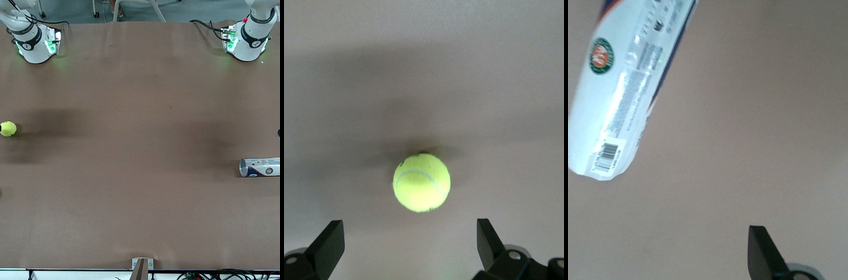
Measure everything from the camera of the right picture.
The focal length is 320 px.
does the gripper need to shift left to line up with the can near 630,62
yes
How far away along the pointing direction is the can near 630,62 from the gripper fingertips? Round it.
Looks like 10 centimeters.
